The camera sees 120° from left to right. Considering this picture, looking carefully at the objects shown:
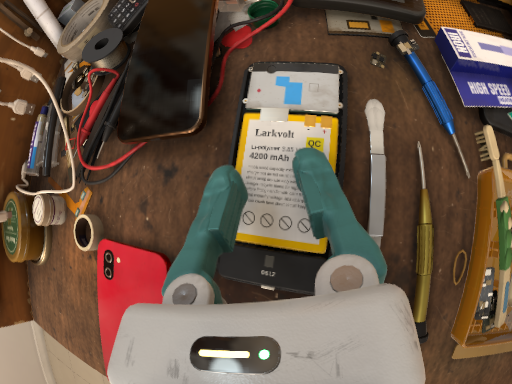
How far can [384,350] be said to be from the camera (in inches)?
1.28

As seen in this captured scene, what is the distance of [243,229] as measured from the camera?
145mm

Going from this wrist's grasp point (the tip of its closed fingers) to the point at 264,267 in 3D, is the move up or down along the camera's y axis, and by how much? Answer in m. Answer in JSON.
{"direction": "down", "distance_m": 0.053}

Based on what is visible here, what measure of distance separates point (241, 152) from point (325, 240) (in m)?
0.07

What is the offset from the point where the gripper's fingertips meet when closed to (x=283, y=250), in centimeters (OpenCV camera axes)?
(1.0, 4.3, 2.0)

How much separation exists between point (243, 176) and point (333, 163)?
0.179 ft

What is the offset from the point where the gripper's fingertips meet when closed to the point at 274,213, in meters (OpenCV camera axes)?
(0.004, 0.021, 0.019)

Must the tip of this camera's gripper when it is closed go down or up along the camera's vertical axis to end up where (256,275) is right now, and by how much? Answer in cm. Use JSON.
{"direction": "down", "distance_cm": 5.8}

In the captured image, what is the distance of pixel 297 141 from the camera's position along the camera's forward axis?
14.3cm

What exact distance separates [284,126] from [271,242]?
71 mm

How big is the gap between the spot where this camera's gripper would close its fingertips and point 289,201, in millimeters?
26

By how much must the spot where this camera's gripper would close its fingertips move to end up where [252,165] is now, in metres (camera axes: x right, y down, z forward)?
(-0.009, -0.008, 0.026)

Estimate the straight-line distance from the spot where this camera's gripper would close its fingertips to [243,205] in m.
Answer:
0.02

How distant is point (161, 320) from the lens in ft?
0.16

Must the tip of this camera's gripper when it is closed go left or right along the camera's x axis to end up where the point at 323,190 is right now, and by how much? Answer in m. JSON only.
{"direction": "right", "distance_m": 0.019}

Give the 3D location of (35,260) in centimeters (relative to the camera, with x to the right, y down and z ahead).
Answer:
(-26.7, 8.3, 20.2)

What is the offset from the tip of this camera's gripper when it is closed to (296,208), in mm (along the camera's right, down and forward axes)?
(17, 18, 17)

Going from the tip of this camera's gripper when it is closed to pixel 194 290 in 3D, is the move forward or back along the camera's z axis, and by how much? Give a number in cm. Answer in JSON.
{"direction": "back", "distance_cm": 5.1}

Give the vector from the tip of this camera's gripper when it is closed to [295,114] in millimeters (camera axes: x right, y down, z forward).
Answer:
(19, -42, 27)

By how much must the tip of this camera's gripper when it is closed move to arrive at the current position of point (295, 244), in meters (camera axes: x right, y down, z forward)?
(0.016, 0.038, 0.014)
